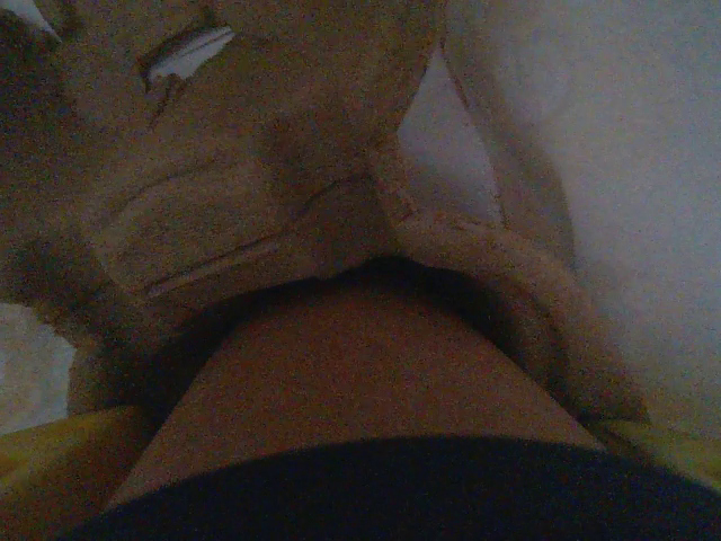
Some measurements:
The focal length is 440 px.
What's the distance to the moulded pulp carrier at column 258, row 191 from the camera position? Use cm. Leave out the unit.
7.5
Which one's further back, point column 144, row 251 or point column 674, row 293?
point column 674, row 293
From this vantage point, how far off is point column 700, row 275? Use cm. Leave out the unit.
11.1
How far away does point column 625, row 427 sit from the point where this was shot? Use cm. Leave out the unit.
8.1
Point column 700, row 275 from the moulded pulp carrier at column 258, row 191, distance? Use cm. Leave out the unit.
11.0
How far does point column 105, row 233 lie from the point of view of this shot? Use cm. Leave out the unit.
7.7
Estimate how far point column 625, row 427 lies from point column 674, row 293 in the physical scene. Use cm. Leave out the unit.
5.1
